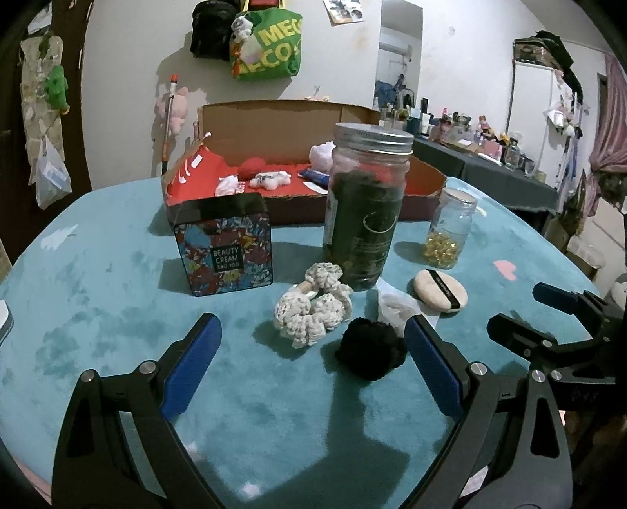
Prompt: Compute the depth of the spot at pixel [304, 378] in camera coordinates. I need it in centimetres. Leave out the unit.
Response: 13.1

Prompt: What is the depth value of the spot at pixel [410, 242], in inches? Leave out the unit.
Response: 10.7

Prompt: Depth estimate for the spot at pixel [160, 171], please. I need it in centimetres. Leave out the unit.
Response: 112.2

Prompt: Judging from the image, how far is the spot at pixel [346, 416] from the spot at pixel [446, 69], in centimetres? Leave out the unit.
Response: 181.1

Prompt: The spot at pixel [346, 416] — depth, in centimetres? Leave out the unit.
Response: 11.1

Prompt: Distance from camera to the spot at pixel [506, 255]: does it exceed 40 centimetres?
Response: No

